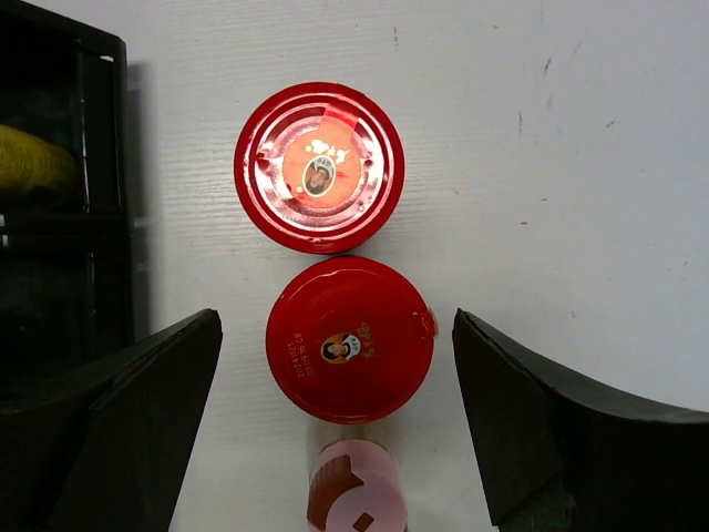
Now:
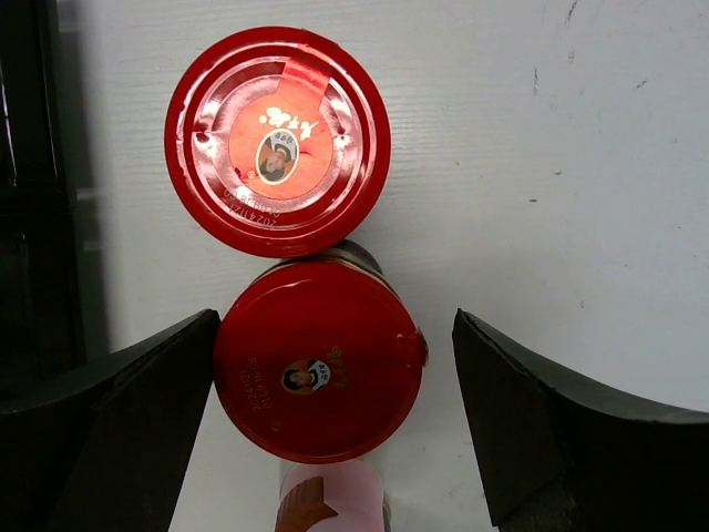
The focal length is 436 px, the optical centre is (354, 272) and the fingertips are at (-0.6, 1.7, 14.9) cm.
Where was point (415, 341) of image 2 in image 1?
[428, 318]
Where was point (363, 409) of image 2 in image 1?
[387, 375]
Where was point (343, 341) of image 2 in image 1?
[370, 319]
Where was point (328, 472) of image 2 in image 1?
[353, 451]
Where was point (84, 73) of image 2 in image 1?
[142, 123]
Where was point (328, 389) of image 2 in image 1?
[358, 358]
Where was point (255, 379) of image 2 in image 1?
[300, 351]
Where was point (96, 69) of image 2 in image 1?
[152, 119]
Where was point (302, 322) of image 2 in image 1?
[337, 303]
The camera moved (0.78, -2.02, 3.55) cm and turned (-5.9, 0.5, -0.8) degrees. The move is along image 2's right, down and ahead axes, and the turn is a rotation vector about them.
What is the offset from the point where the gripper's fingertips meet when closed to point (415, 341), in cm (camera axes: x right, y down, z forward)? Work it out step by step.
Same point in image 1: (428, 318)
Lens distortion: small
Corrected for the turn = (428, 318) rotated by (5.9, -0.5, 0.8) degrees = (423, 274)
Parallax in y = 274 - 341 = -67 px
Pixels from centre = 274 - 272 = 2 px
Depth = (focal length * move down - pixels from centre * move ahead) / parallax = (436 * (-2.02) - 2 * 3.55) / (-67) = (-880.72 - 7.1) / (-67) = -887.82 / (-67) = 13.3 cm
Right of the camera = (x - centre x) * depth / focal length = (415 - 354) * 13.3 / 436 = 1.9 cm
Down from the camera = (y - centre y) * depth / focal length = (341 - 272) * 13.3 / 436 = 2.1 cm
From the fingertips = (right, down, depth) - fingertips = (1.9, 2.1, 13.3) - (-0.6, 1.7, 14.9) = (2.5, 0.4, -1.6) cm
Between the fingers? maybe
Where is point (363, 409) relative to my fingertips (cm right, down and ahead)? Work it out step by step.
Same point in image 1: (387, 375)
Lens distortion: small
Corrected for the turn = (387, 375) rotated by (5.9, -0.5, 0.8) degrees = (381, 329)
Parallax in y = 329 - 409 = -80 px
Pixels from centre = 329 - 272 = 57 px
Depth = (focal length * move down - pixels from centre * move ahead) / parallax = (436 * (-2.02) - 57 * 3.55) / (-80) = (-880.72 - 202.35) / (-80) = -1083.07 / (-80) = 13.5 cm
Right of the camera = (x - centre x) * depth / focal length = (363 - 354) * 13.5 / 436 = 0.3 cm
Down from the camera = (y - centre y) * depth / focal length = (409 - 272) * 13.5 / 436 = 4.2 cm
From the fingertips = (right, down, depth) - fingertips = (0.3, 4.2, 13.5) - (-0.6, 1.7, 14.9) = (0.9, 2.5, -1.4) cm
Between the fingers? maybe
